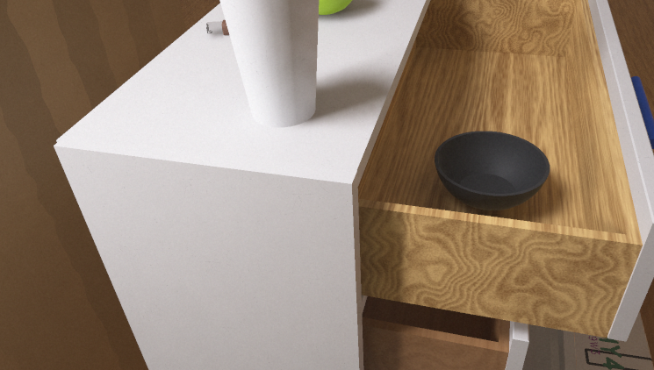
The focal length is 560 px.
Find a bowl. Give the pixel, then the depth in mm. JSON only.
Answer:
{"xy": [491, 169], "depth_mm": 539}

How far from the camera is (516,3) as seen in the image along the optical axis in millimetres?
711

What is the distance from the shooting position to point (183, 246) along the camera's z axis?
424mm

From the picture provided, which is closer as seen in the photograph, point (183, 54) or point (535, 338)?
point (183, 54)

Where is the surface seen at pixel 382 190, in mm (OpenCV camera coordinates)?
(53, 5, 534)

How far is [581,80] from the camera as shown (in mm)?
583

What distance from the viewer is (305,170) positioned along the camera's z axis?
355mm

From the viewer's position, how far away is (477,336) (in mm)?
548

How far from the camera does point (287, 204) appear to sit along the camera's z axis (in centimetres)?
36.7

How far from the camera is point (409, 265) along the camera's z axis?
403 millimetres

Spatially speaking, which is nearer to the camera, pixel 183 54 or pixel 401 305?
pixel 183 54

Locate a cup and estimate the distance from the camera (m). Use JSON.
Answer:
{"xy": [274, 39], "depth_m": 0.351}

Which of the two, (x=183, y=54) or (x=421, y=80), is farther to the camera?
(x=421, y=80)

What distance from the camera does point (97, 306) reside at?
104.2 centimetres

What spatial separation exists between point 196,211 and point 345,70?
0.171 metres

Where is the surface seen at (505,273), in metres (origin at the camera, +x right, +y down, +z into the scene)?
(0.122, 0.060, 0.382)

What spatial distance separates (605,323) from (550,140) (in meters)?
0.249

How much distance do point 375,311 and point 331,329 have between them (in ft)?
0.502

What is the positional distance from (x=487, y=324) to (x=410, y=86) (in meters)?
0.302
